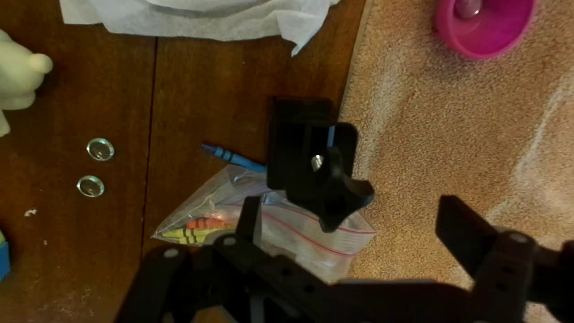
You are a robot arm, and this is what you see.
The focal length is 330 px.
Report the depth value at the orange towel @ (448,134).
27.6 centimetres, roughly.
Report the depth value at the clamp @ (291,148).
20.4 centimetres, roughly.
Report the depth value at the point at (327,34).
23.8 centimetres, roughly.
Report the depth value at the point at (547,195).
30.9 centimetres, roughly.
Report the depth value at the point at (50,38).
22.3 centimetres, roughly.
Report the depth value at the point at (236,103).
25.3 centimetres, roughly.
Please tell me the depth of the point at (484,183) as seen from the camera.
Somewhere near 29.9 centimetres.
